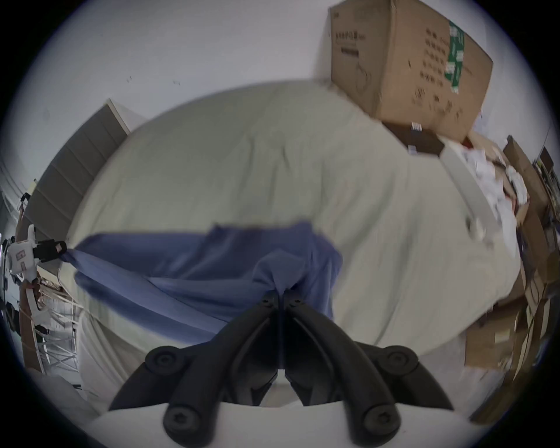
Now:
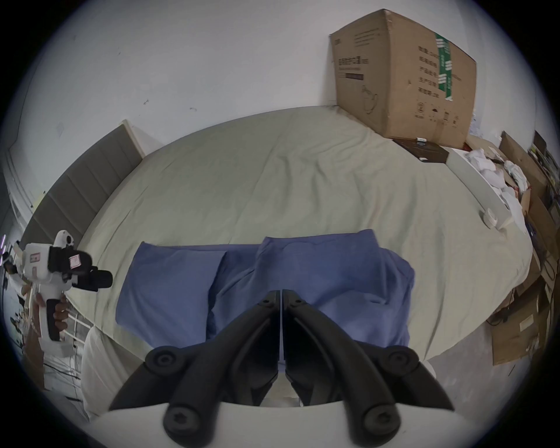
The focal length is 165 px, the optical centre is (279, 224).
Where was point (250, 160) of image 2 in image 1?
[220, 142]
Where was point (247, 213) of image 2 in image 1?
[205, 202]
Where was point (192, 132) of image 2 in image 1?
[176, 105]
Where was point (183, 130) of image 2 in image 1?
[167, 104]
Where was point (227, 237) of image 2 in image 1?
[185, 228]
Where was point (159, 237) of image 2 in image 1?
[132, 224]
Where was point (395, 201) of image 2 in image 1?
[362, 198]
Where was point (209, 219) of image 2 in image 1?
[173, 207]
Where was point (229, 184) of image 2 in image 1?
[195, 170]
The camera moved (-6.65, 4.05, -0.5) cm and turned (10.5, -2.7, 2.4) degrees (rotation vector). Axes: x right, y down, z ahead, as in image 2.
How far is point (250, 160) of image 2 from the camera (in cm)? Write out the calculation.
Match in image 1: (220, 142)
Lens distortion: too large to triangulate
Depth by eye ~ 44.3 cm
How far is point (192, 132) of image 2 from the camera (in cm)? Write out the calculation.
Match in image 1: (176, 105)
Lens distortion: too large to triangulate
Depth by eye ~ 94.8 cm
